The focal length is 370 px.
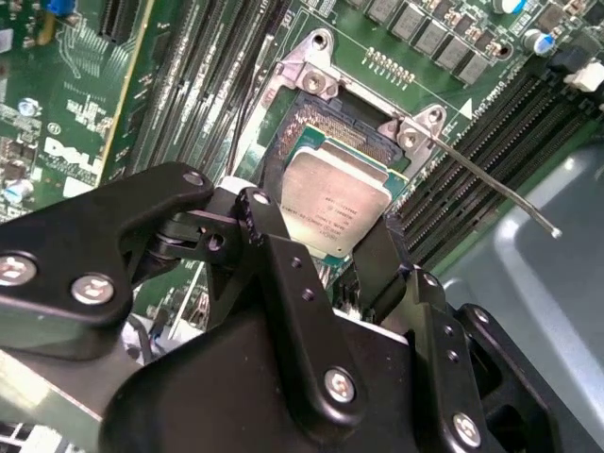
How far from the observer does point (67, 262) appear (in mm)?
63

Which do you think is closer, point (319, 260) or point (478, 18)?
point (478, 18)

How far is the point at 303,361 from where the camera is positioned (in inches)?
2.49

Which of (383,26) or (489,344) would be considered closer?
(489,344)

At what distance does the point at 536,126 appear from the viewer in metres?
0.15

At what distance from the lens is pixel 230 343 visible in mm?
68

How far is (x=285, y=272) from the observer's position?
0.269 ft

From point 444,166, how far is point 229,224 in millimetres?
104

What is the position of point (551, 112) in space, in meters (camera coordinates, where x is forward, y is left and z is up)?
(0.149, -0.101, 0.045)

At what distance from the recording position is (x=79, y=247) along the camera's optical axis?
0.07 metres

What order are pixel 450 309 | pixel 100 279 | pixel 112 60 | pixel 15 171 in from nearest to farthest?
pixel 100 279 < pixel 450 309 < pixel 112 60 < pixel 15 171

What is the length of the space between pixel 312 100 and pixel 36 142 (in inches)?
4.94

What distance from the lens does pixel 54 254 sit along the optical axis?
0.207 feet

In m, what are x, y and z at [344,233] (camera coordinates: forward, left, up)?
(0.154, -0.018, -0.004)

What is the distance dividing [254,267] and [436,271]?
0.460 ft

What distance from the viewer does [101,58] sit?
14.5cm

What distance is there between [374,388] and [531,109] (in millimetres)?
133

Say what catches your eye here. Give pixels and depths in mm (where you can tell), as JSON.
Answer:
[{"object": "thin wire locking lever", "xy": [495, 187]}, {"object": "cpu", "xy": [335, 210], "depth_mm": 148}]
